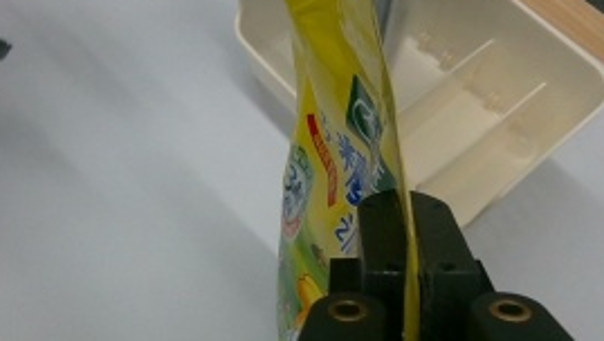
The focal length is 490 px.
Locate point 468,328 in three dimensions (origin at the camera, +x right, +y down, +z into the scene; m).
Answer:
(0.024, 0.023, 0.068)

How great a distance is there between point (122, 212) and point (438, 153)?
0.23 meters

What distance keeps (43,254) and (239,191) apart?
0.440 feet

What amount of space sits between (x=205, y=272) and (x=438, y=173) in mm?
167

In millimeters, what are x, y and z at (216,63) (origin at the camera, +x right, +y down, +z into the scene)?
(-67, -86, 409)

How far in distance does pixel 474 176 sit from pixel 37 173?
317 mm

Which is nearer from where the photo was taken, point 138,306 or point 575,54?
point 575,54

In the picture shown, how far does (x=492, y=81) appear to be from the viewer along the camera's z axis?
1.174 feet

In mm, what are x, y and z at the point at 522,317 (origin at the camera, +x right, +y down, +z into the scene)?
(31, 21, 66)

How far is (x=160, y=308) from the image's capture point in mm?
322

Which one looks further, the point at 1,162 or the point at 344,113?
the point at 1,162

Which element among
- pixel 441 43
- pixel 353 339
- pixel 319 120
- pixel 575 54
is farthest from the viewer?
pixel 441 43

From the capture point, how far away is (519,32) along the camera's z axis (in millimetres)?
316

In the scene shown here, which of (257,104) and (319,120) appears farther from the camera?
(257,104)

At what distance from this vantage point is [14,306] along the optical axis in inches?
12.86

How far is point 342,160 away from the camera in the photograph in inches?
5.47

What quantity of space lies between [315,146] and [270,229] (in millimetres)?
190

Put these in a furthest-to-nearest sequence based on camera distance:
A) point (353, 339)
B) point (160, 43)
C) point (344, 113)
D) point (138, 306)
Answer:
point (160, 43) > point (138, 306) > point (344, 113) > point (353, 339)

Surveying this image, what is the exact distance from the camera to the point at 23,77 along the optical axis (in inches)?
16.11

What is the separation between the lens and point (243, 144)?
374mm

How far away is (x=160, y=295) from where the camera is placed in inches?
12.83

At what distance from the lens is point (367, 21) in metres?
0.09

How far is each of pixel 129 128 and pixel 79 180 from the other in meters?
0.05
